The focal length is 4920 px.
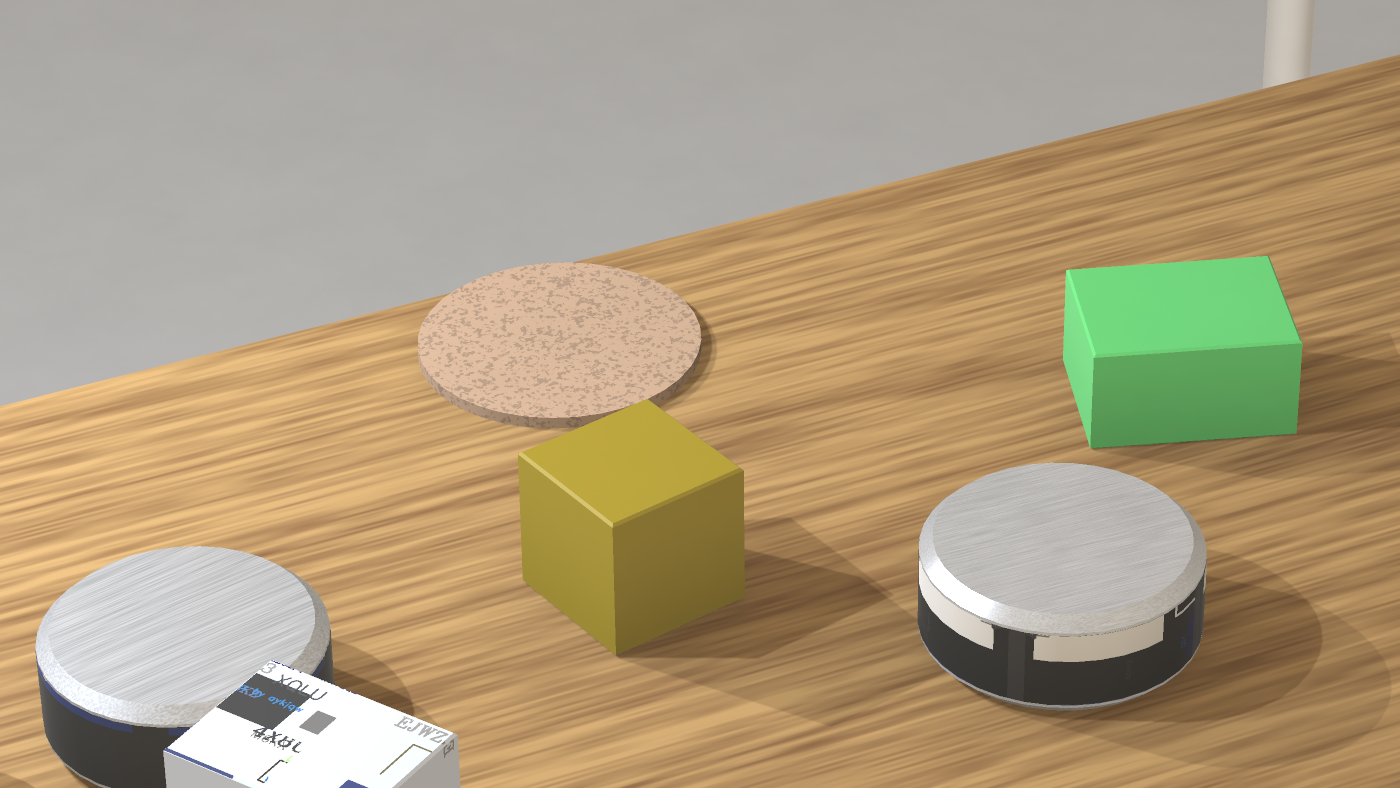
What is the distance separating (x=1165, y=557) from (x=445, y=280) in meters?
1.694

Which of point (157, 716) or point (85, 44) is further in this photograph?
point (85, 44)

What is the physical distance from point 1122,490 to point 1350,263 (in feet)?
0.672

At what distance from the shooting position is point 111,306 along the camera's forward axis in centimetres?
308.5

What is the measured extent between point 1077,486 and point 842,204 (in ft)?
0.758

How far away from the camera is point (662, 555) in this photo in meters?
1.455

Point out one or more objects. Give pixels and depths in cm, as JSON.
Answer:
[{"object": "can", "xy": [1061, 586], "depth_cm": 143.0}, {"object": "box", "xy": [1181, 352], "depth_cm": 153.3}]

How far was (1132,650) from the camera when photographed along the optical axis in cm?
142.6

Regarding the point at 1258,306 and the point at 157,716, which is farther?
the point at 1258,306

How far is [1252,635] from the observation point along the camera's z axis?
1.468 meters

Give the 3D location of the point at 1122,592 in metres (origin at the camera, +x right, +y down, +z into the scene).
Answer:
(0.123, 0.058, 1.427)

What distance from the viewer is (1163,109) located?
3270 mm

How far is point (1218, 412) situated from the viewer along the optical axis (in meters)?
1.547

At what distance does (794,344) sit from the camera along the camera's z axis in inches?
63.09

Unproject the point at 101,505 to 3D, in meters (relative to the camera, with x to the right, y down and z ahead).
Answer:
(-0.186, 0.035, 1.531)

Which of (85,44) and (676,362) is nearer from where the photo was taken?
(676,362)

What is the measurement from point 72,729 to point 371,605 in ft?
0.391

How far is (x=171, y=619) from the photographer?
142.2cm
